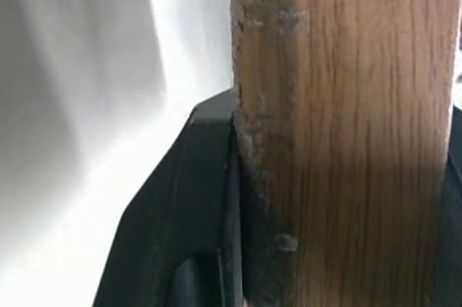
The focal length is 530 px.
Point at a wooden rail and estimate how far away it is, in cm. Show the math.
Position in the image: (350, 48)
Edges: (234, 66), (452, 66)
Apparent size = 452 − 234 = 218 px
Real size ≈ 2.6 cm
Distance = focal length × real size ÷ apparent size = 530 × 2.6 ÷ 218 = 6.3 cm
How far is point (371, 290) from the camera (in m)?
0.071
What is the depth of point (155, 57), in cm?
19.5
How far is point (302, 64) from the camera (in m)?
0.060
